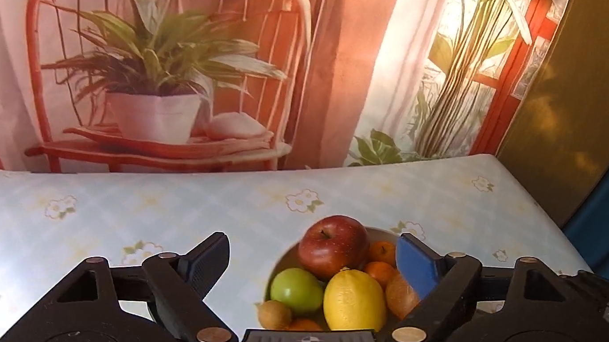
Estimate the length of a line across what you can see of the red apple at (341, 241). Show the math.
Actual size ≈ 6.7 cm
Edge pixels: (299, 259), (366, 232)
Apparent size = sqrt((366 - 299)^2 + (259 - 232)^2) = 72 px
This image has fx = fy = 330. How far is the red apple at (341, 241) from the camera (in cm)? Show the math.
Distance = focal length * actual size / apparent size = 330 * 6.7 / 72 = 30.7 cm
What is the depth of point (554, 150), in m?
0.62
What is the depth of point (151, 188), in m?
0.37
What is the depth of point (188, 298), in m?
0.07
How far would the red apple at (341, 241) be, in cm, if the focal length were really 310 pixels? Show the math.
Distance = focal length * actual size / apparent size = 310 * 6.7 / 72 = 28.8 cm
